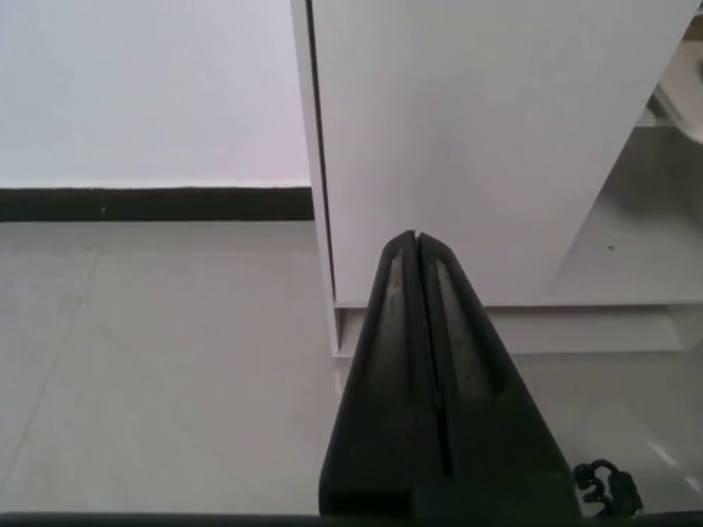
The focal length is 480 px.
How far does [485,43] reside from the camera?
305 millimetres

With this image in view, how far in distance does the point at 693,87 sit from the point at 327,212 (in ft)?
1.06

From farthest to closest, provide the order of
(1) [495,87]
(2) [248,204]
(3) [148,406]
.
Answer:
1. (2) [248,204]
2. (3) [148,406]
3. (1) [495,87]

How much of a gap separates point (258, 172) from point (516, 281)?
1.377 ft

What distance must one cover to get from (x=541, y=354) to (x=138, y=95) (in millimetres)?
645

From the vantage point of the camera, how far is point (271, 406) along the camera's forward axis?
2.015 feet

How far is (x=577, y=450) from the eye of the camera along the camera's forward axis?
57.5 centimetres

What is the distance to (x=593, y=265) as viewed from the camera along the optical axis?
569 millimetres

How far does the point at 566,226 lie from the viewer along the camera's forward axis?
0.44 meters

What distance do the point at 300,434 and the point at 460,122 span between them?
1.386ft

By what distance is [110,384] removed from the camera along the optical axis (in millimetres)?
637

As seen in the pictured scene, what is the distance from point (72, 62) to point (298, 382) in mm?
490

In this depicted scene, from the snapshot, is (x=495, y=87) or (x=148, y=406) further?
(x=148, y=406)

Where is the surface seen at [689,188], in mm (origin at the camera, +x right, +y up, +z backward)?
(450, 101, -612)

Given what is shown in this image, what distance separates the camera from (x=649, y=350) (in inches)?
25.31

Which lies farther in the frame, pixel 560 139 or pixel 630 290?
pixel 630 290

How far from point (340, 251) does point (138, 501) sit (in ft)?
1.23

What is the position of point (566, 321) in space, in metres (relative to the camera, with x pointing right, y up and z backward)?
(0.302, -0.082, -0.657)

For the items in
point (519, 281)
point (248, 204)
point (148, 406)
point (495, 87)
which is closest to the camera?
point (495, 87)

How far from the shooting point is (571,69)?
0.32 m

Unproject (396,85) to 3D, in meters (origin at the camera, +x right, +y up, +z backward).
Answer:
(0.030, 0.122, -0.328)

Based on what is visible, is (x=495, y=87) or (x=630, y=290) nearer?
(x=495, y=87)

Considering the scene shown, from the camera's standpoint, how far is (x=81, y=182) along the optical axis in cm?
75.0
